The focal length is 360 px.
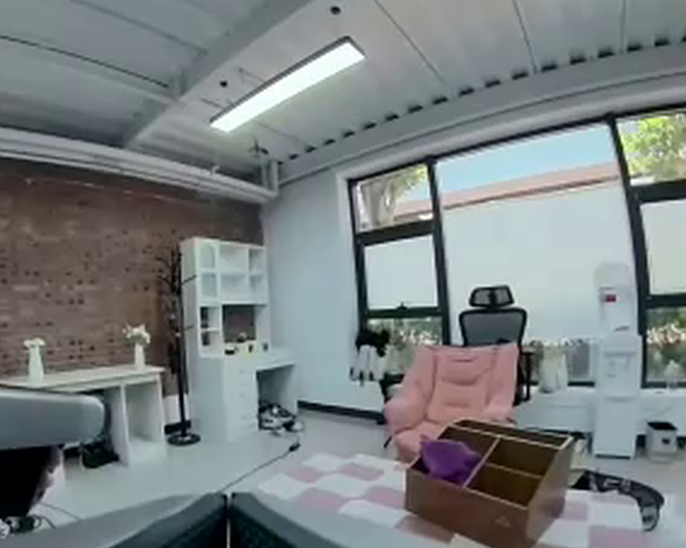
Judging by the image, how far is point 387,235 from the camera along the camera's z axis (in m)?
3.98

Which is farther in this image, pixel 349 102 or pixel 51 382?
pixel 349 102

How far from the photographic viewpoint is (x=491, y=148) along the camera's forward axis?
3473 mm

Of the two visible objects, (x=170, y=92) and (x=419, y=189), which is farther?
(x=419, y=189)

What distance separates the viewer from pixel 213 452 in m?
2.62

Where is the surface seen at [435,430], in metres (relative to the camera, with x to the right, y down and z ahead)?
(0.551, 0.857, 1.973)

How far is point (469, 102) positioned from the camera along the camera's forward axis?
3184mm

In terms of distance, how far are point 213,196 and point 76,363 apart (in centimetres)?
235.1

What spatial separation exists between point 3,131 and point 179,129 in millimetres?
1570

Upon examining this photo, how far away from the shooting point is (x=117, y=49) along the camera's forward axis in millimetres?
1896

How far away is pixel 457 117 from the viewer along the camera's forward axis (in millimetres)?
3239

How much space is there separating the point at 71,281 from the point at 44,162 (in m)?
1.06

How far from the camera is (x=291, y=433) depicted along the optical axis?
3184mm

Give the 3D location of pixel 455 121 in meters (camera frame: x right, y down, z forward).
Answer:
(1.033, -1.346, 3.266)

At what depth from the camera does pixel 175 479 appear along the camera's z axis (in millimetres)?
2077

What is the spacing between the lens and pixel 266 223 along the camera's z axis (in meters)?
4.43

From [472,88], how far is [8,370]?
4.42m

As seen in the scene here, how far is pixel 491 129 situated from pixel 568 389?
7.370 ft

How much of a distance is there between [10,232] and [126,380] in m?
1.50

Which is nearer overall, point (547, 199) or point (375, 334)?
point (547, 199)

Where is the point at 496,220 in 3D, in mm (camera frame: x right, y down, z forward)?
(1436, -500, 3471)

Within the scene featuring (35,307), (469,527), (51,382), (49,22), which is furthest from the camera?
(35,307)

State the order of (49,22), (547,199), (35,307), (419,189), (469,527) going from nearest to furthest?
(469,527), (49,22), (35,307), (547,199), (419,189)
